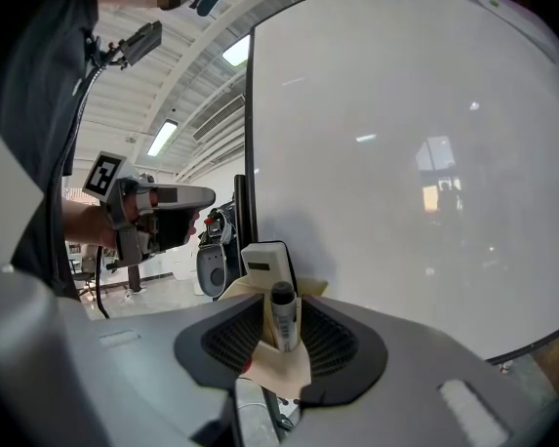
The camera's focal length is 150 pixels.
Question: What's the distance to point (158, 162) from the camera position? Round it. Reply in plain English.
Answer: Point (158, 162) appears at a camera distance of 2.82 m.

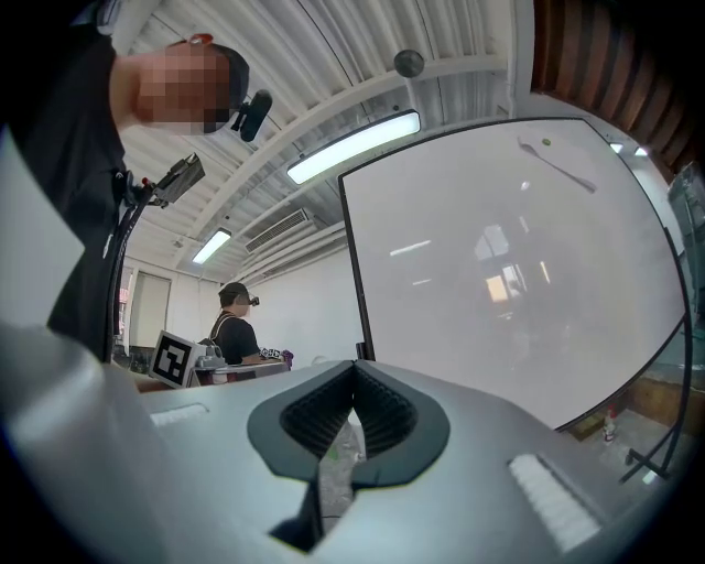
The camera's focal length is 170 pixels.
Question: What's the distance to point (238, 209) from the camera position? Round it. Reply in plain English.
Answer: Point (238, 209) appears at a camera distance of 1.86 m.

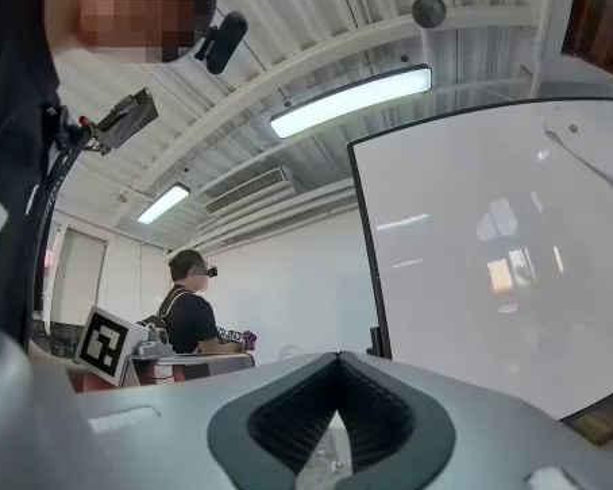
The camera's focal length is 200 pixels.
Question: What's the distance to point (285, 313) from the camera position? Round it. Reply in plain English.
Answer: Point (285, 313) appears at a camera distance of 2.64 m.

